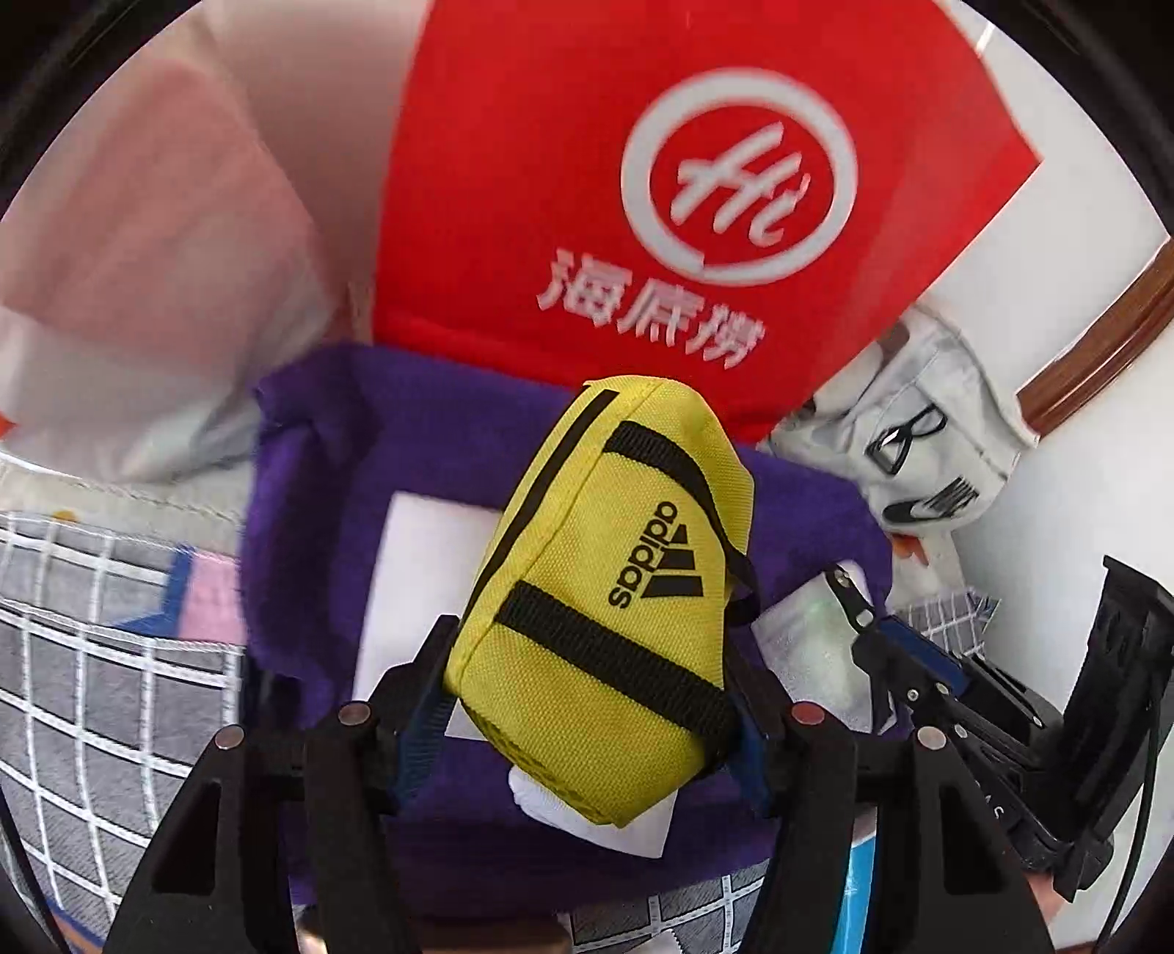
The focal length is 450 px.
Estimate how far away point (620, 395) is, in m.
0.107
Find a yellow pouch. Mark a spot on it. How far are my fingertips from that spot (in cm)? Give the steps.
Where the fingertips would meet: at (578, 628), depth ≈ 13.1 cm
Yellow pouch: at (617, 610), depth ≈ 8.4 cm
Ahead = object depth − fingertip depth = 8.4 − 13.1 = -4.7 cm
Right of the fingertips ≈ 0.7 cm
Down from the fingertips ≈ -1.6 cm
Distance = √(ahead² + right² + down²) = √((-4.7)² + 0.7² + (-1.6)²) = 5.0 cm
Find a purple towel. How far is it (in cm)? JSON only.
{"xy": [323, 470], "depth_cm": 15.3}
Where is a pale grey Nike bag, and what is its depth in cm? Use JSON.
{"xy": [932, 456], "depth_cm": 25.0}
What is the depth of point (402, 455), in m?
0.185
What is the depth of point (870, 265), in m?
0.137
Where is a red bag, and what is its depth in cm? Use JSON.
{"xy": [529, 169], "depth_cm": 11.2}
